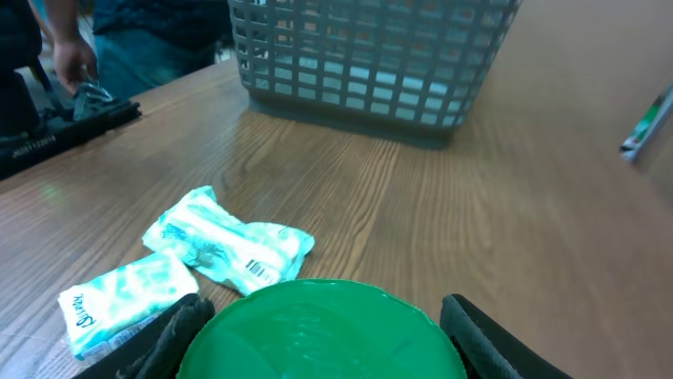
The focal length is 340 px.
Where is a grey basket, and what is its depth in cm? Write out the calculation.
Pixel: (376, 61)
Edges: (240, 71), (487, 71)
Span in the image = 487 - 240 = 247 px
Physical span ≈ 34.6 cm
Distance from the camera = focal length · physical span / span in the image = 340 · 34.6 / 247 = 47.6 cm
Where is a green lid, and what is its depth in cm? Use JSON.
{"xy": [311, 330], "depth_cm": 8.8}
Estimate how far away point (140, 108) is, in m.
0.512
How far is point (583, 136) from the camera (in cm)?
65.4
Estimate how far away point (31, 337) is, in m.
0.220
